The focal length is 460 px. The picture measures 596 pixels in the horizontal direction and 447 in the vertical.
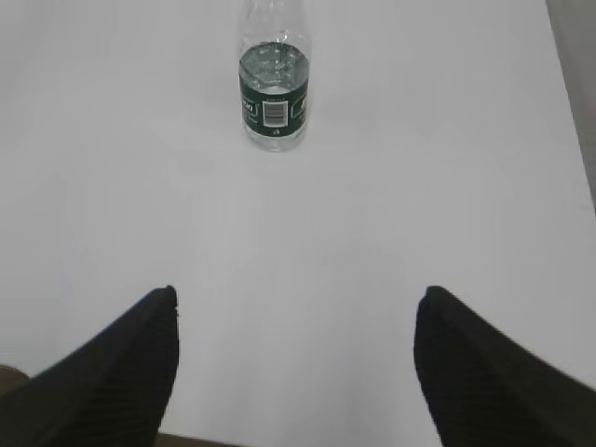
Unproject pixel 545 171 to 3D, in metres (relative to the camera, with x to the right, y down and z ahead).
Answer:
(0.231, -0.033, 0.434)

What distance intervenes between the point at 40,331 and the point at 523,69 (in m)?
0.527

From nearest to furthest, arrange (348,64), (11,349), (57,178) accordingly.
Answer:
(11,349) < (57,178) < (348,64)

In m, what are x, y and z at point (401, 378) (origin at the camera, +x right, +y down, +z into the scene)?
(0.073, 0.124, 0.331)

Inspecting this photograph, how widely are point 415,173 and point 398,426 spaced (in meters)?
0.217

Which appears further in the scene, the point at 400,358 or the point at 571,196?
the point at 571,196

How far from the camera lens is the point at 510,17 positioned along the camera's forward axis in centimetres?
55.1

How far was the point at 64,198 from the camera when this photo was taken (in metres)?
0.397

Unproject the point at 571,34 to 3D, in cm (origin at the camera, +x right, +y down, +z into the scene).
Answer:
(39.6, -25.1, 67.3)

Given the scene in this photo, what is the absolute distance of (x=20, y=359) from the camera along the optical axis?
32.7 centimetres

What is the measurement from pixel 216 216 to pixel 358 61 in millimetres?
240

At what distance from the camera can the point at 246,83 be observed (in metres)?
0.367

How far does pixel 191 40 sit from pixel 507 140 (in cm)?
34.8

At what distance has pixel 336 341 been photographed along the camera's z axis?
34.4cm

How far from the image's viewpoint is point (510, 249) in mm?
390

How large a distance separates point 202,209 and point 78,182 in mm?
113

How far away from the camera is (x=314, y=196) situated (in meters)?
0.409

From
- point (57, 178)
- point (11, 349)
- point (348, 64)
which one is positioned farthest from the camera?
point (348, 64)

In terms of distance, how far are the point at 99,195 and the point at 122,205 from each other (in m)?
0.024

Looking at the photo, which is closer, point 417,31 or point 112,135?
point 112,135

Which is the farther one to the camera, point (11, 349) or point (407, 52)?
point (407, 52)

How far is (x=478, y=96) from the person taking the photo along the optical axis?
18.99 inches

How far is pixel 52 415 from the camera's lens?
0.224ft
